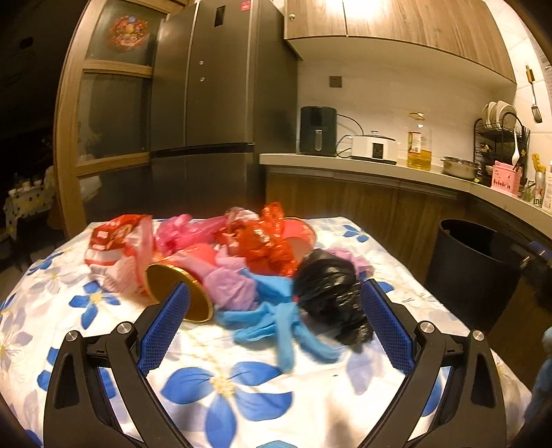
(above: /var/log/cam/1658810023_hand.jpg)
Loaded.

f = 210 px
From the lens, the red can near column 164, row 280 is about 19 centimetres away.
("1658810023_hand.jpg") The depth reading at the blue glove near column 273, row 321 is 17 centimetres.
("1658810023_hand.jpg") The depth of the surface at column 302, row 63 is 118 centimetres.
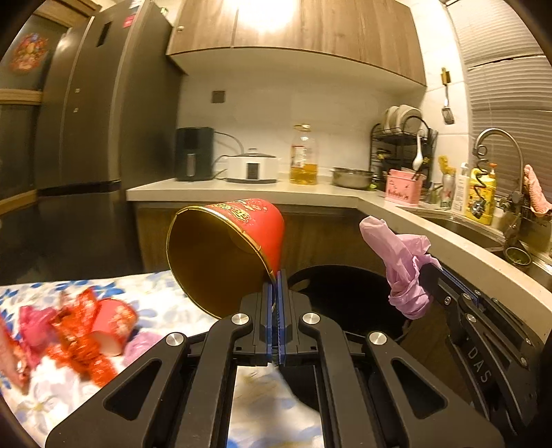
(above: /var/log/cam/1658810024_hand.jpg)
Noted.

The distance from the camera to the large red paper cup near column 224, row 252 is 17 centimetres.
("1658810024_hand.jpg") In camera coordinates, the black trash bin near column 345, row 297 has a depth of 41 centimetres.
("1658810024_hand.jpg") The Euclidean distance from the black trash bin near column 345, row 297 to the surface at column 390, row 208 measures 35 centimetres.
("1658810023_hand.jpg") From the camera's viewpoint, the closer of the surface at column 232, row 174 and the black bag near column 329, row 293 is the black bag near column 329, row 293.
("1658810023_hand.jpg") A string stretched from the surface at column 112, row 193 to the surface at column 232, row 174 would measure 78 centimetres.
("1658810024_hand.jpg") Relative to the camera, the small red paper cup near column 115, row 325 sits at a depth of 21 centimetres.
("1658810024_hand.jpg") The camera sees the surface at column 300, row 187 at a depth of 94 centimetres.
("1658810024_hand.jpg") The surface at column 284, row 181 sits 122 centimetres from the camera.
